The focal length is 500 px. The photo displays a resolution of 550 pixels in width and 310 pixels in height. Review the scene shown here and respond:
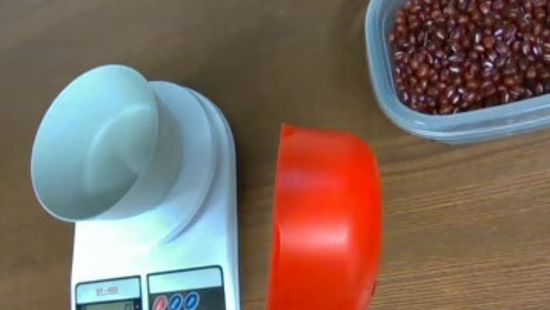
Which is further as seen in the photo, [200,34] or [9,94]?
[9,94]

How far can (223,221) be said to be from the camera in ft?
1.201

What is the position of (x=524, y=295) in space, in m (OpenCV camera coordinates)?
(0.148, 0.083, 0.288)

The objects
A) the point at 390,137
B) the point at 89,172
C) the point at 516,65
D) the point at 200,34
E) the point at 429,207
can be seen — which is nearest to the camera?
the point at 516,65

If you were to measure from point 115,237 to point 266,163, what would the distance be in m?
0.132

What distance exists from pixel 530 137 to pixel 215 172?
218 mm

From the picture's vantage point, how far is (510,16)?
11.77 inches

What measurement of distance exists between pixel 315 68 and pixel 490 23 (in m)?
0.143

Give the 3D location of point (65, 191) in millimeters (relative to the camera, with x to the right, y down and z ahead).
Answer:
(-162, 28, 385)

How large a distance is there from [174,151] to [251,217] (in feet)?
0.254

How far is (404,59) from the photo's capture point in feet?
1.012

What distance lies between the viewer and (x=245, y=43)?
0.446m

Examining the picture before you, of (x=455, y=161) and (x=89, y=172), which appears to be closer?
(x=455, y=161)

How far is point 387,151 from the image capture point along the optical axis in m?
0.355

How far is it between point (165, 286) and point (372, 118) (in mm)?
199

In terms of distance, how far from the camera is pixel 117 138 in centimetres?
41.3

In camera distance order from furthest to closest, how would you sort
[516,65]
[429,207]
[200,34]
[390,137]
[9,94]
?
[9,94] > [200,34] > [390,137] > [429,207] > [516,65]

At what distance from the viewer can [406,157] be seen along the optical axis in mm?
348

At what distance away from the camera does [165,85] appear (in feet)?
1.354

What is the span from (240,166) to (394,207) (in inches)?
5.13

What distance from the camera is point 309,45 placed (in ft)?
1.364

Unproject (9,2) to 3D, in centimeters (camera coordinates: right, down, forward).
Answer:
(-32.8, -18.8, 63.2)

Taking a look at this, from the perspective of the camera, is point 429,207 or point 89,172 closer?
point 429,207
